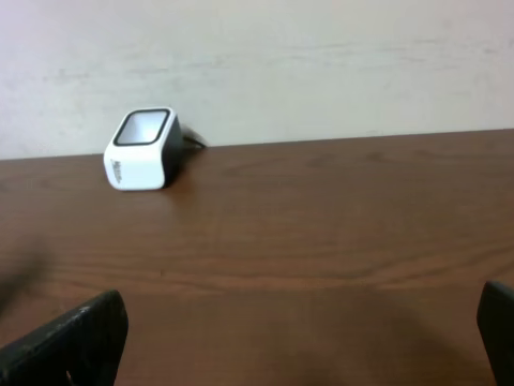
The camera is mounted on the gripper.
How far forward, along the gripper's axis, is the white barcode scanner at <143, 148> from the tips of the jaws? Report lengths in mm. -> Approx. 379 millimetres.
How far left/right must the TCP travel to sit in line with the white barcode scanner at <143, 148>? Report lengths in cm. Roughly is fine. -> Left by 21 centimetres.
